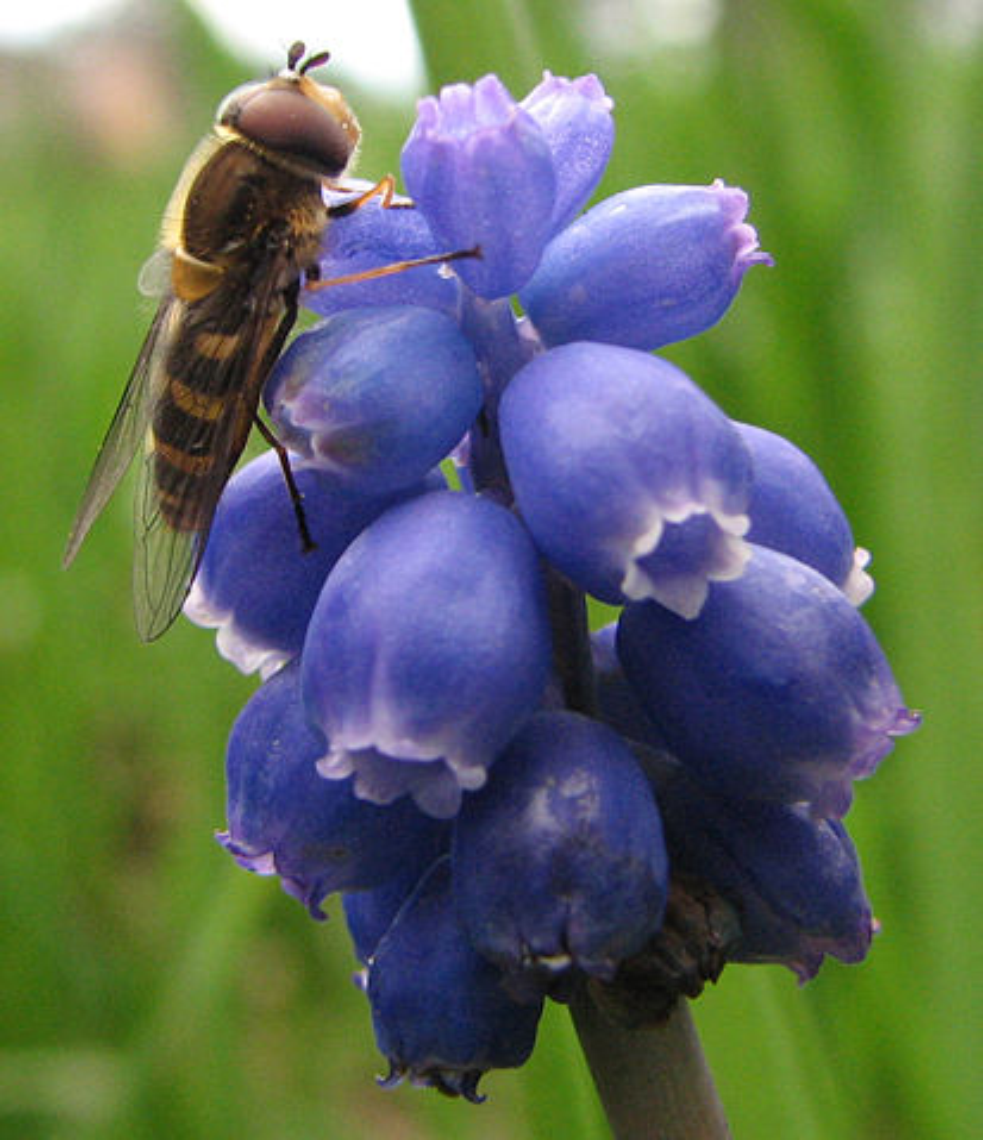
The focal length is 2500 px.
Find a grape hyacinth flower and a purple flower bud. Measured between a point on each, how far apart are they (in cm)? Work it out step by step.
Grape hyacinth flower: at (489, 589), depth ~ 4.0 cm
Purple flower bud: at (427, 650), depth ~ 4.0 cm
Gap in the image plane ~ 0.1 cm
Depth gap = 4.0 - 4.0 = 0.0 cm
Straight-line distance = sqrt(gap in the image plane**2 + depth gap**2) = sqrt(0.1**2 + 0.0**2) = 0.1 cm
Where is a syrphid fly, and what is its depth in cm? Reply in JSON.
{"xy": [222, 320], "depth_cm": 5.0}
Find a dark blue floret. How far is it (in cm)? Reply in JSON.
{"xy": [310, 807], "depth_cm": 4.3}
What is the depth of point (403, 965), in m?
0.043
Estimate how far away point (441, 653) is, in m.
0.040
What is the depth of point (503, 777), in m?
0.042
